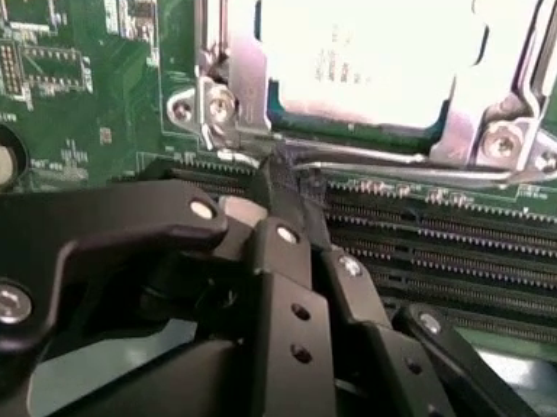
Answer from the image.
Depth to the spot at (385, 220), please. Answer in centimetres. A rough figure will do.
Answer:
16
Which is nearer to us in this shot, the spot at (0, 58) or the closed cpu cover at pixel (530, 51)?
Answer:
closed cpu cover at pixel (530, 51)
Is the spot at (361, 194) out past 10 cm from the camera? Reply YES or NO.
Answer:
YES
